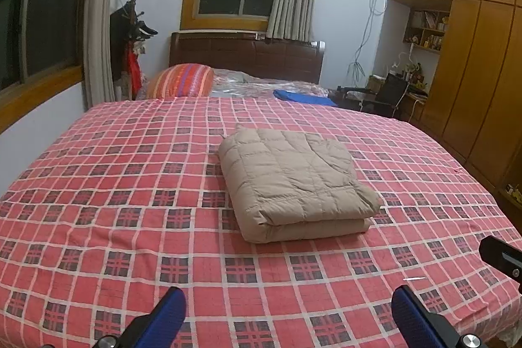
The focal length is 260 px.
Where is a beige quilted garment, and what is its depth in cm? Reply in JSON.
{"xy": [295, 183], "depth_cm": 38.8}
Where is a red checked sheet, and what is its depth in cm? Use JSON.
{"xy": [122, 198], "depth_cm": 41.6}
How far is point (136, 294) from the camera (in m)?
0.28
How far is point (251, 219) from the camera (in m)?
0.35
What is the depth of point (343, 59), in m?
2.66
